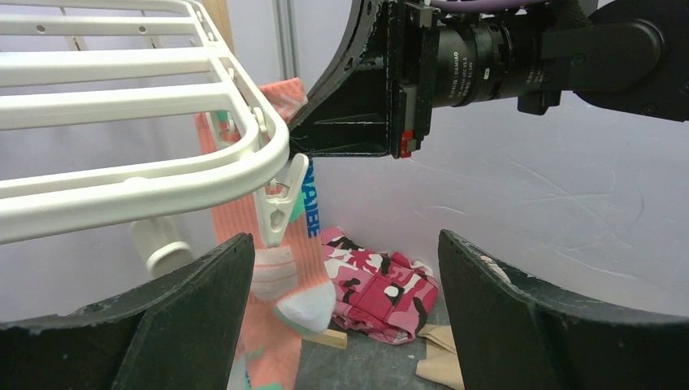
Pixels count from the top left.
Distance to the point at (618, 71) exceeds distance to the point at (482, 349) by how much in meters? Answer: 0.084m
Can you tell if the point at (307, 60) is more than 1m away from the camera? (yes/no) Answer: no
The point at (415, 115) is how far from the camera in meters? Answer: 0.222m
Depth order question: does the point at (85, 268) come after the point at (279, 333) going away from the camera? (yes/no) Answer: yes
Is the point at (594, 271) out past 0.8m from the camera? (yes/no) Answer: no
